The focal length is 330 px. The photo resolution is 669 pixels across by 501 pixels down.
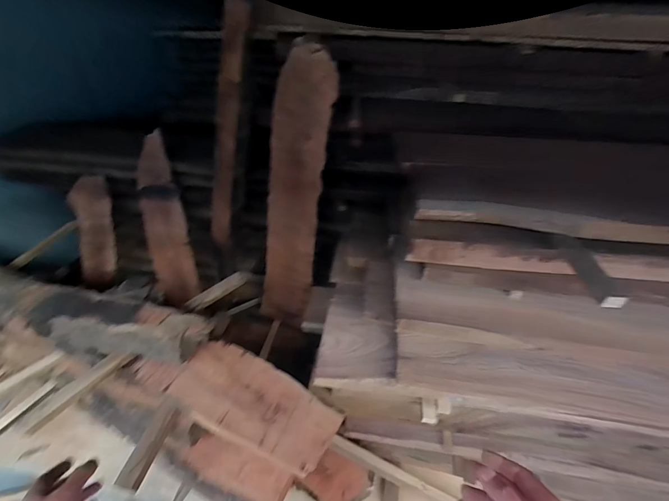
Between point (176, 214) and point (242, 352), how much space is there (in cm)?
77.2

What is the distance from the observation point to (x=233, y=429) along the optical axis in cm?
78.0

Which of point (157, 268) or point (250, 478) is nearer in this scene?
point (250, 478)

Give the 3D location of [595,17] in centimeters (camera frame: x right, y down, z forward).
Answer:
(75.2, -67.3, 96.0)

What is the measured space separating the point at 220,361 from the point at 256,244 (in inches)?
33.80

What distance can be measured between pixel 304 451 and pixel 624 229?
82.7 cm

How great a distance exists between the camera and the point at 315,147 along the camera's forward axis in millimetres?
1089

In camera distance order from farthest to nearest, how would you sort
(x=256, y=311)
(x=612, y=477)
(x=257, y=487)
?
(x=256, y=311)
(x=612, y=477)
(x=257, y=487)

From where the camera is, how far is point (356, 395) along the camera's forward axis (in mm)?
1064

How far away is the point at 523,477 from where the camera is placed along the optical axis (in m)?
0.407

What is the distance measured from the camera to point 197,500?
3.967 ft

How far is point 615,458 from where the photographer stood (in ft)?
3.129

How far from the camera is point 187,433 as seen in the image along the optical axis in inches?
35.32

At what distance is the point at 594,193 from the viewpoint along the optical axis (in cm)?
80.7

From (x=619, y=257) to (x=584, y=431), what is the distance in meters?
0.596

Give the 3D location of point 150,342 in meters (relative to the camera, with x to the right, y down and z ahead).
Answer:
(-0.467, 0.235, 0.848)

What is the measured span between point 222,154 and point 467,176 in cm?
82.1

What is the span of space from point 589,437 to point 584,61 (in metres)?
1.114

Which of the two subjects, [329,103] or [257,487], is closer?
[257,487]

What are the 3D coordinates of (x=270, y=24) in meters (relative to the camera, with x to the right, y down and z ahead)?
(-0.200, -0.703, 1.036)

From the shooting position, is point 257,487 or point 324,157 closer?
point 257,487

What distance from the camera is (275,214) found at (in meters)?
1.258

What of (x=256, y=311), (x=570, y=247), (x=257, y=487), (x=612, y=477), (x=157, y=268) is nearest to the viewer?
(x=570, y=247)
